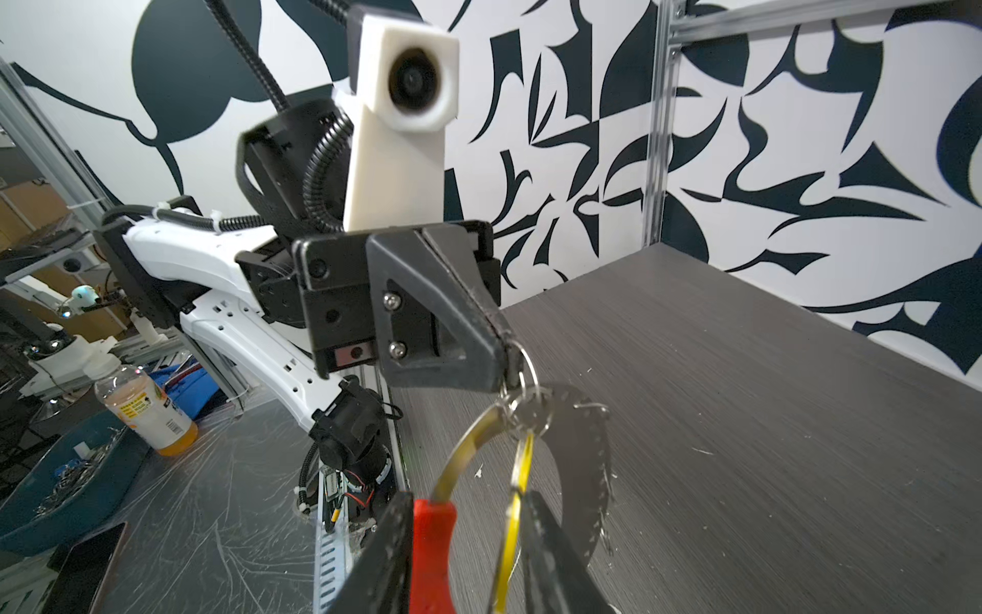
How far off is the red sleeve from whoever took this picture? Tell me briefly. Roughly 7.0 centimeters from the viewpoint.
